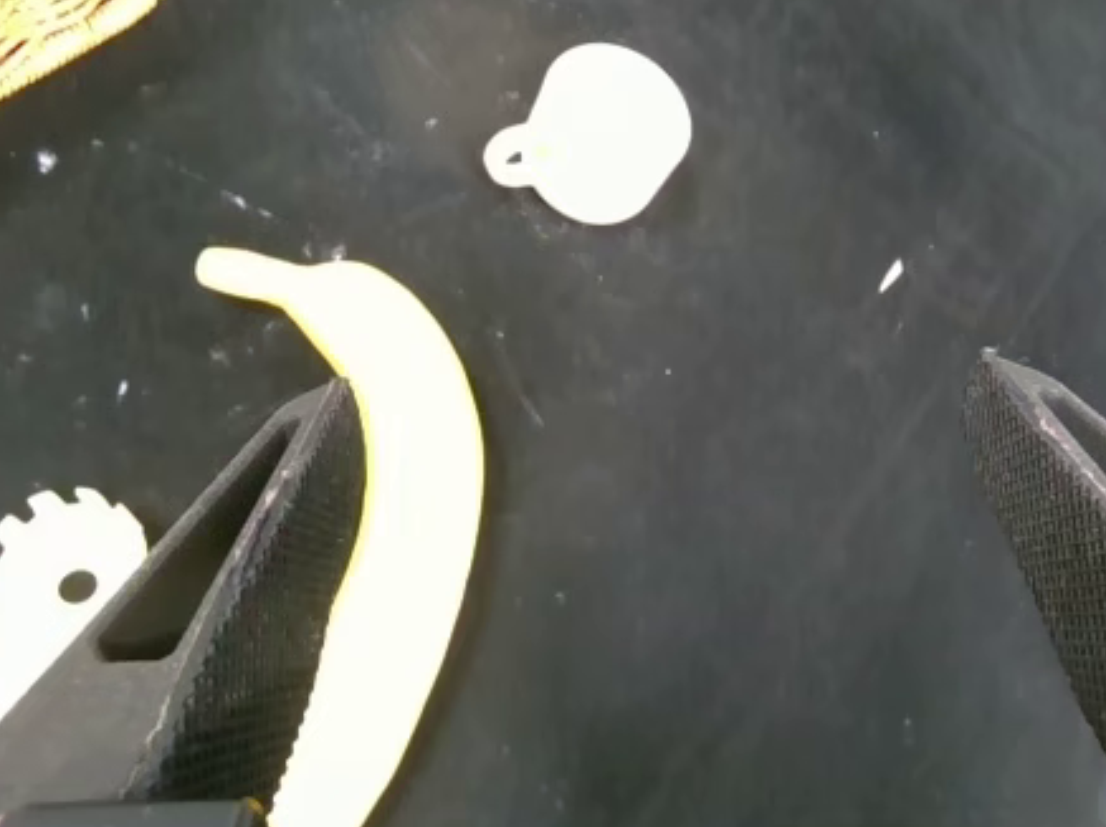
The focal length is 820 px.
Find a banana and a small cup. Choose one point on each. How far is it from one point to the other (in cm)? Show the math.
Banana: pixel (373, 332), depth ≈ 24.6 cm
Small cup: pixel (598, 145), depth ≈ 28.1 cm
Difference in the image plane ≈ 9.6 cm
Depth difference = 28.1 − 24.6 = 3.5 cm
Straight-line distance = √(difference in the image plane² + depth difference²) = √(9.6² + 3.5²) = 10.2 cm
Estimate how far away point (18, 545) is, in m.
0.219
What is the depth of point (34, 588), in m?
0.217
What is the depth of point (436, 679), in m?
0.244
